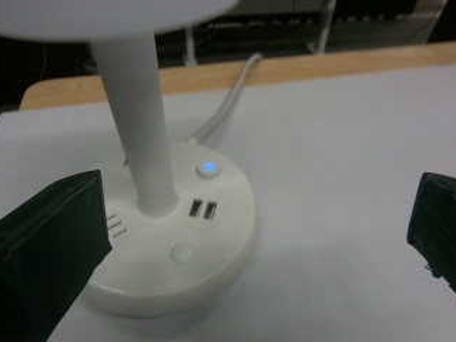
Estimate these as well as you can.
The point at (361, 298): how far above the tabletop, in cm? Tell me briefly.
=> Relative to the tabletop, the height of the point at (361, 298) is 0.0 centimeters.
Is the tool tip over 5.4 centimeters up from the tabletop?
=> yep
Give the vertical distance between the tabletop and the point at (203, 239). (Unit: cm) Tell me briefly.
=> Measured up from the tabletop, the point at (203, 239) is at 2.9 centimeters.
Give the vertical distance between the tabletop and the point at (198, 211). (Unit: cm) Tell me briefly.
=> Relative to the tabletop, the height of the point at (198, 211) is 2.9 centimeters.
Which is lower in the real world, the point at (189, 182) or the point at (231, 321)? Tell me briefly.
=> The one that's lower is the point at (231, 321).
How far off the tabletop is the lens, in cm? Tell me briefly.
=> The camera is 17.6 centimeters above the tabletop.
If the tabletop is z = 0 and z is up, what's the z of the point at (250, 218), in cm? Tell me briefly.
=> Measured up from the tabletop, the point at (250, 218) is at 2.8 centimeters.
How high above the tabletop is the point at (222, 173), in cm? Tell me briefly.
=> Measured up from the tabletop, the point at (222, 173) is at 2.9 centimeters.
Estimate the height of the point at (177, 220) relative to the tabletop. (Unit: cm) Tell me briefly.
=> Relative to the tabletop, the height of the point at (177, 220) is 3.0 centimeters.
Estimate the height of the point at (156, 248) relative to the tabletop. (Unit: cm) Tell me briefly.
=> Relative to the tabletop, the height of the point at (156, 248) is 3.0 centimeters.
